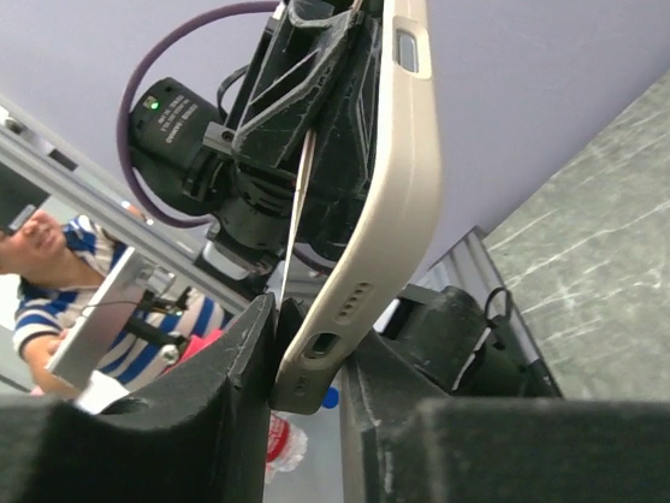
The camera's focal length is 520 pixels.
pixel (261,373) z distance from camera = 9.0 cm
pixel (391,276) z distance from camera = 8.3 cm
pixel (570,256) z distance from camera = 55.6 cm
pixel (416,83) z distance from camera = 9.3 cm
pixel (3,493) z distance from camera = 3.0 cm
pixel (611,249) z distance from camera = 51.5 cm
